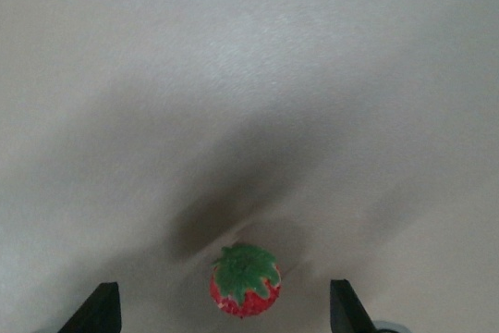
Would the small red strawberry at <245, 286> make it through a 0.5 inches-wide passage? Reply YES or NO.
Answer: NO
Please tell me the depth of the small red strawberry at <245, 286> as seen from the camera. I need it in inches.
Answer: 6.3
